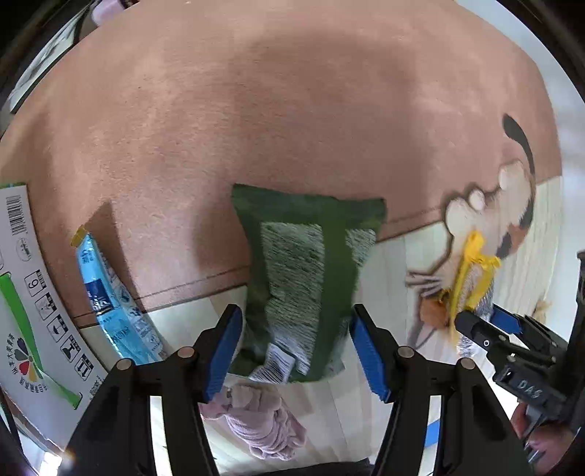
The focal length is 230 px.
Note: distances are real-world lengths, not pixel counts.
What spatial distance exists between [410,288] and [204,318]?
15.1 cm

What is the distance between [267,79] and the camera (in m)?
0.098

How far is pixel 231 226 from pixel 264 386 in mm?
127

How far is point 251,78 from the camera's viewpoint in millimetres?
97

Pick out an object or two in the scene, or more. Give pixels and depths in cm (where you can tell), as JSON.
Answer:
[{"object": "dark green fuzzy cloth", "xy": [304, 264], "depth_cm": 10.9}, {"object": "blue plastic packet", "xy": [110, 289], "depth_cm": 10.3}, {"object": "white cardboard box", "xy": [29, 293]}, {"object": "pink knitted cloth", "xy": [260, 417], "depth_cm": 13.3}, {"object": "pink rug", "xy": [256, 128], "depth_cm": 10.7}]

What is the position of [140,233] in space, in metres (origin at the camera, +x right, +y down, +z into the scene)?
(-0.091, -0.009, 0.113)

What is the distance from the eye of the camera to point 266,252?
0.365 feet

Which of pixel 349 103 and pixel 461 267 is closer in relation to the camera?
pixel 349 103

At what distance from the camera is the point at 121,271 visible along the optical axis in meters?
0.117

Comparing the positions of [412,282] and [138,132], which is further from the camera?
[412,282]

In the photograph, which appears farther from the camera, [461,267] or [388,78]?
[461,267]

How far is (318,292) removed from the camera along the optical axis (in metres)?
0.109

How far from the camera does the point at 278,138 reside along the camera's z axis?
0.111m

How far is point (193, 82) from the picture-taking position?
92 millimetres

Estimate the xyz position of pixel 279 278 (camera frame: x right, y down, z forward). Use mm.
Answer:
(-7, 15, 111)

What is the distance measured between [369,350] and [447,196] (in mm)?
130

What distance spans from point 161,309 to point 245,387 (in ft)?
0.282

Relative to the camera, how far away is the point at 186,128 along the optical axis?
100 mm
